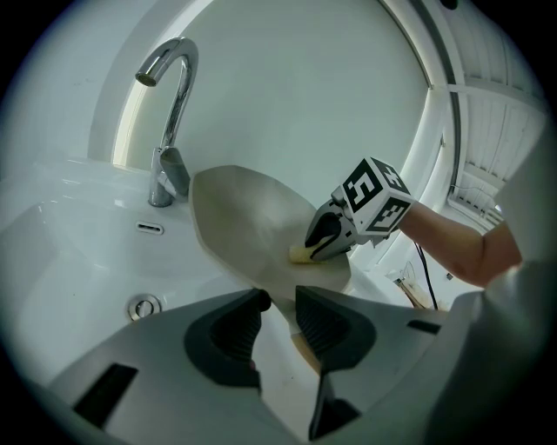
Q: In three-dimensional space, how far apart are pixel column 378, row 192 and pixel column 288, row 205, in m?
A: 0.243
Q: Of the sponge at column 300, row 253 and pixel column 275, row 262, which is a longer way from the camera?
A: sponge at column 300, row 253
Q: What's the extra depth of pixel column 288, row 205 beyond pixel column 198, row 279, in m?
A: 0.111
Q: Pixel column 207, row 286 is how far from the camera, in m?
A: 0.239
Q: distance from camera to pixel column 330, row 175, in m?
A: 0.563
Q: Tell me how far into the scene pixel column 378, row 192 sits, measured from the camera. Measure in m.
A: 0.118
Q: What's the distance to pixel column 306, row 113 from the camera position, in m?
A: 0.394
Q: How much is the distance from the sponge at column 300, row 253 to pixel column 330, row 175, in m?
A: 0.455
